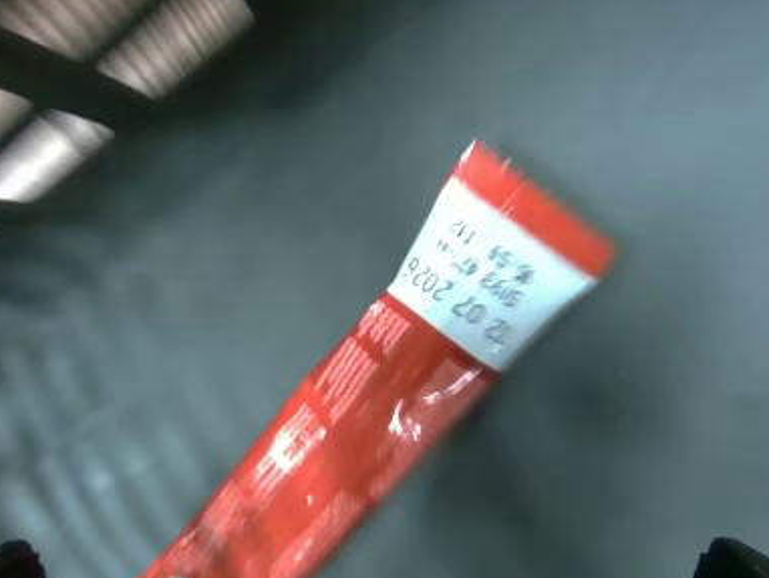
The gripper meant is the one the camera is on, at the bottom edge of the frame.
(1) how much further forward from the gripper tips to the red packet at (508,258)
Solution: Roughly 2.0 in.
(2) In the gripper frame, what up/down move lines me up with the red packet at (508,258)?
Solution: Up: 1.2 in.
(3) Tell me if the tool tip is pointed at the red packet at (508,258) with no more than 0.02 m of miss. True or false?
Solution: false
